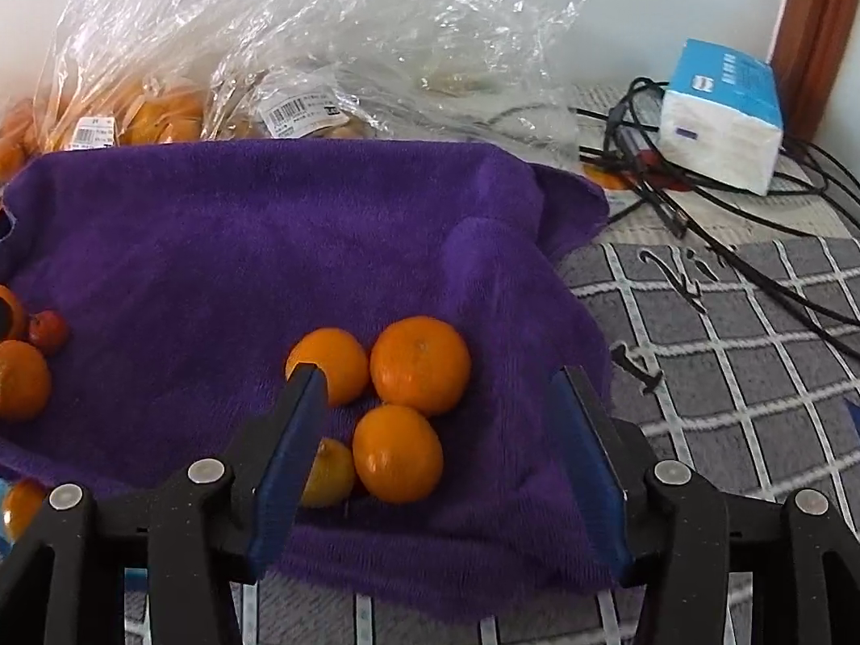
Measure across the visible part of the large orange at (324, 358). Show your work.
Physical size ≈ 3.1 cm
Edges: (298, 342), (366, 386)
Apparent size = sqrt((366 - 298)^2 + (386 - 342)^2) = 81 px
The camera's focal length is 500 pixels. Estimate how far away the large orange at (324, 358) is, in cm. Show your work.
Distance = focal length * physical size / apparent size = 500 * 3.1 / 81 = 19.1 cm
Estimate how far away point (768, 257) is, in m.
0.259
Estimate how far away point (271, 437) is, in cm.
8.3
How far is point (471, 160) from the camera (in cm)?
26.4
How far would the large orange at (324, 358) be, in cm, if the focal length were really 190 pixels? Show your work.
Distance = focal length * physical size / apparent size = 190 * 3.1 / 81 = 7.3 cm
